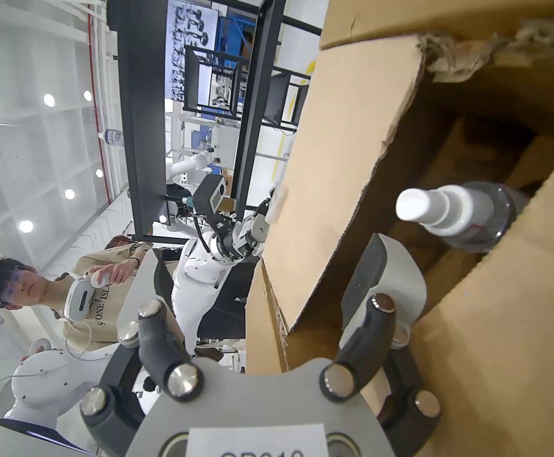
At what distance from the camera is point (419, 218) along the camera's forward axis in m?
0.10

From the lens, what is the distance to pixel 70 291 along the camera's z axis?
2.234 feet

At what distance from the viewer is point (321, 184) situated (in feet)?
0.52

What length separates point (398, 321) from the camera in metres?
0.08

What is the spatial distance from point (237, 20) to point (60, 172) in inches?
157.62

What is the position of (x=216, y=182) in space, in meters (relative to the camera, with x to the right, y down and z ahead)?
(-0.082, -0.065, 0.329)

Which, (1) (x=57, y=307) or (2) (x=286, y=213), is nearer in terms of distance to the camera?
(2) (x=286, y=213)

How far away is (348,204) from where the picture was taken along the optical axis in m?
0.12

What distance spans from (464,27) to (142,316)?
15.4 centimetres

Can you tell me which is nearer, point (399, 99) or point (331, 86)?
point (399, 99)

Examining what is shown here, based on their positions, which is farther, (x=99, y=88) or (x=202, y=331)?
(x=99, y=88)

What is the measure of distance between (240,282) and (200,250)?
1.511ft

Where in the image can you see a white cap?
[449,211]

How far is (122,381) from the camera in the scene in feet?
0.22

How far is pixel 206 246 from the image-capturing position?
0.40 metres

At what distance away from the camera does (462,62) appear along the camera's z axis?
7.1cm

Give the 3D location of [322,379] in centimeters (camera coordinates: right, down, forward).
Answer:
(1.5, 4.2, 5.6)

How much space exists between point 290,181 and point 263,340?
16.9cm
